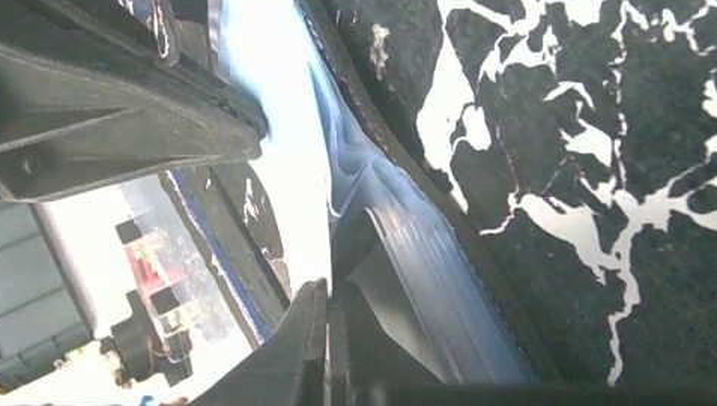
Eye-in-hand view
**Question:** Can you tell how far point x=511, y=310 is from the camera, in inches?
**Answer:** Roughly 4.9 inches.

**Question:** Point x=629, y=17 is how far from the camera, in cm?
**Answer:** 7.8 centimeters, roughly.

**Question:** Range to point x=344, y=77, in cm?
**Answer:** Point x=344, y=77 sits about 13.9 centimeters away.

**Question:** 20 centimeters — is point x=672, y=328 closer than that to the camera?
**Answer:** yes

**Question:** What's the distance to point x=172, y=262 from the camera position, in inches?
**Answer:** Depth: 25.7 inches.

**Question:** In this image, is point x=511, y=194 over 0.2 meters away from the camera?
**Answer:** no

